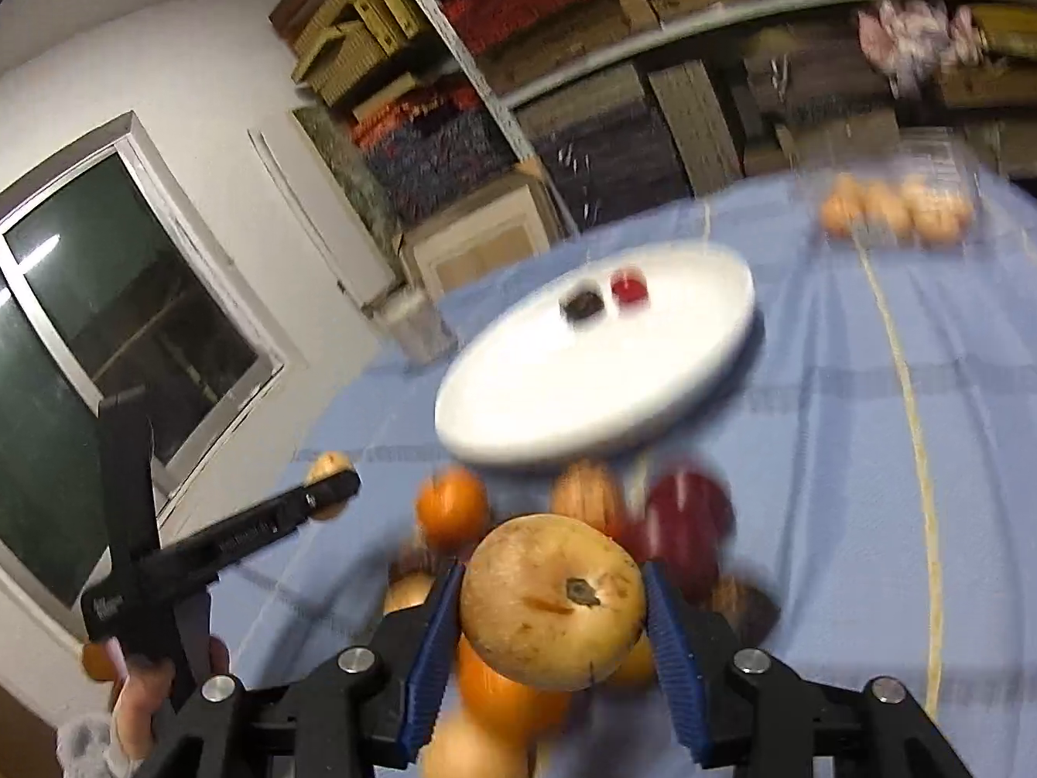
- the large tan round fruit near (552, 598) vs the red fruit near (699, 492) nearer camera: large tan round fruit
- breadth of the large tan round fruit near (552, 598) (m): 0.044
